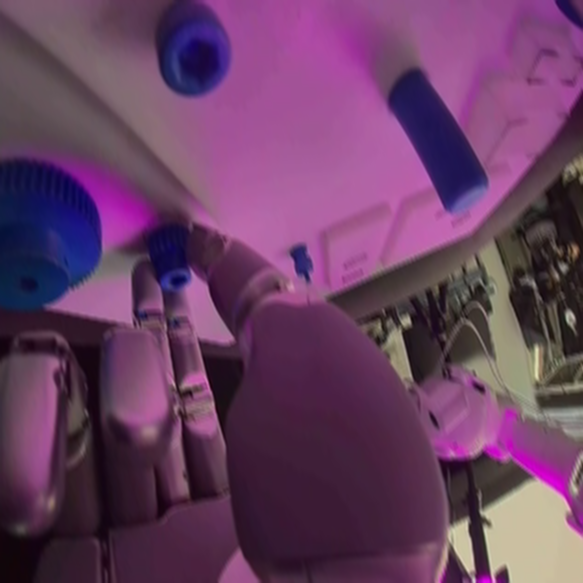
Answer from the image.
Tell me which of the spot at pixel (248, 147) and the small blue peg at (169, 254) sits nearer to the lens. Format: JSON {"result": "spot at pixel (248, 147)"}
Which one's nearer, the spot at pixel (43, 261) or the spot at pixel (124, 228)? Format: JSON {"result": "spot at pixel (43, 261)"}
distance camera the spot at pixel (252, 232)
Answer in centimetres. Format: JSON {"result_cm": 14.3}
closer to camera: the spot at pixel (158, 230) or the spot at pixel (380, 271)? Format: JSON {"result": "spot at pixel (158, 230)"}
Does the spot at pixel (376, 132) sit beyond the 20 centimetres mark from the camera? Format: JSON {"result": false}
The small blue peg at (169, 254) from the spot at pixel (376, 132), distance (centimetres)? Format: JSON {"result_cm": 9.7}
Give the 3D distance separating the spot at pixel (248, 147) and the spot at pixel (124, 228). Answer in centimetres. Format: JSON {"result_cm": 6.3}
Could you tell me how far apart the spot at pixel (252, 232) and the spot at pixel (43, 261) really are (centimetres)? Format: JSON {"result_cm": 10.6}
